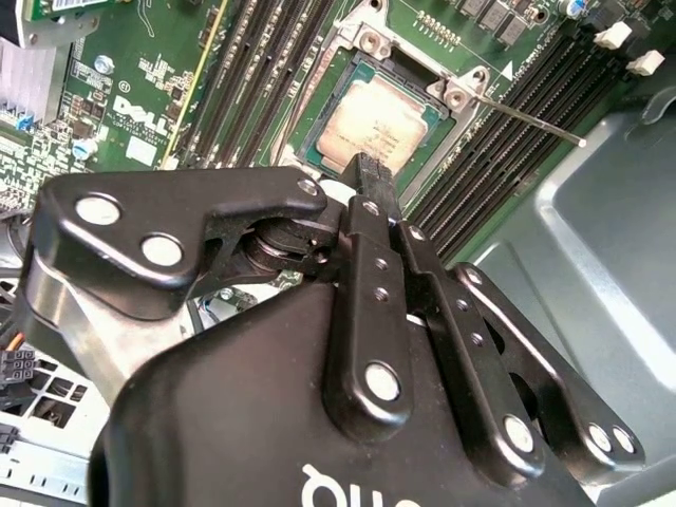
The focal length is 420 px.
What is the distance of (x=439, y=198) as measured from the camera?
226 mm

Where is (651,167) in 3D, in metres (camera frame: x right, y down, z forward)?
(0.132, -0.035, 0.173)

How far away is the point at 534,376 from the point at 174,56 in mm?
191

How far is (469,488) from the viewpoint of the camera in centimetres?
6.6

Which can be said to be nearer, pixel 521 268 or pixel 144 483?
pixel 144 483

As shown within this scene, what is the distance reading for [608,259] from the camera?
0.171 meters

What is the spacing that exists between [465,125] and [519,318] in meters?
0.117

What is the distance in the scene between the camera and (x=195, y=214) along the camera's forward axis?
83mm

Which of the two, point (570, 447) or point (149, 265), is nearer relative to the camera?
point (149, 265)

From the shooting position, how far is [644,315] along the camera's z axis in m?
0.148

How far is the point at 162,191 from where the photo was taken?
0.273 ft

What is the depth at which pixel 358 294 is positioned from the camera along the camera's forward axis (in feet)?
0.273

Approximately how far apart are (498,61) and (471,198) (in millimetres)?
68

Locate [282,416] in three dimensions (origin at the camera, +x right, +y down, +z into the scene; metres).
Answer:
(-0.008, 0.024, 0.061)

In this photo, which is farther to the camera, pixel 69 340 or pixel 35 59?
pixel 35 59

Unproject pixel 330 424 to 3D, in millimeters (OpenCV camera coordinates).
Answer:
(-1, 26, 64)

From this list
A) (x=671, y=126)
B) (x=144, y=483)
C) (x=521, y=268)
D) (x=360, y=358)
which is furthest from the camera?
(x=521, y=268)

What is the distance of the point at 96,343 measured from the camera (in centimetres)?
6.7

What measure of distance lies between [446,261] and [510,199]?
0.050 metres

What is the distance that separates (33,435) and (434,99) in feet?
0.899

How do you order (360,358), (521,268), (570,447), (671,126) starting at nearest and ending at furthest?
1. (360,358)
2. (570,447)
3. (671,126)
4. (521,268)

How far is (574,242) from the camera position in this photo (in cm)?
18.9

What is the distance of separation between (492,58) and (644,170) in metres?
0.081
